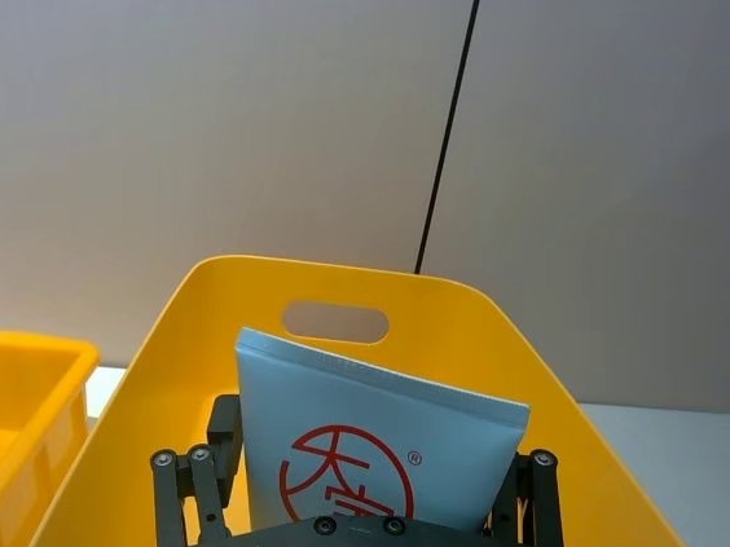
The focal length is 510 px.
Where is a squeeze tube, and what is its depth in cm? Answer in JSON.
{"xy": [383, 420], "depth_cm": 13.5}
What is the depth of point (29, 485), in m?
0.243
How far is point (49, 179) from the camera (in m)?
0.355
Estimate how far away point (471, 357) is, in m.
0.355
